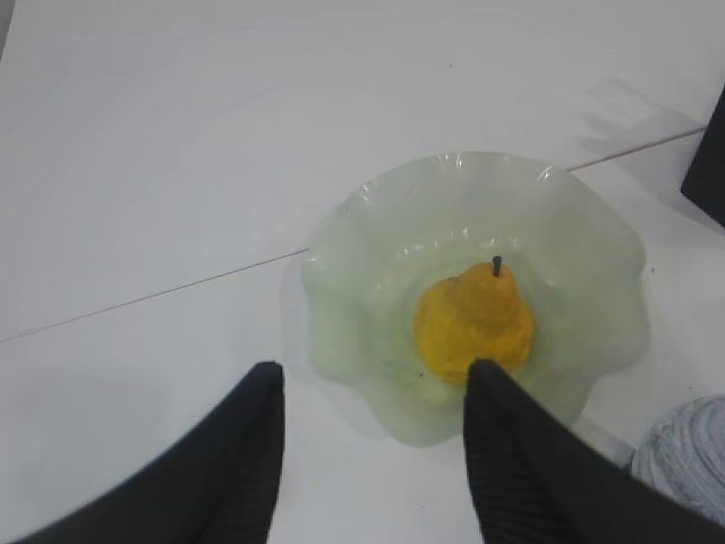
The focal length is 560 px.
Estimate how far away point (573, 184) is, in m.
0.39
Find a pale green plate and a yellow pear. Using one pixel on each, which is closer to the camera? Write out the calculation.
Pale green plate: at (436, 215), depth ≈ 43.4 cm
Yellow pear: at (471, 316), depth ≈ 32.4 cm
Depths: 32.4 < 43.4
Closer to the camera: yellow pear
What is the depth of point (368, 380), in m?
0.34
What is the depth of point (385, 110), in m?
0.55
